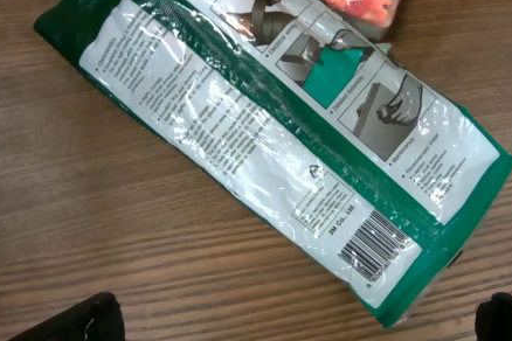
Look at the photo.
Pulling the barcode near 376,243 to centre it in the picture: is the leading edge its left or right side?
Left
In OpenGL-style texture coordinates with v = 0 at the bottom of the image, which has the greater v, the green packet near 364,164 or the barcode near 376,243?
The green packet
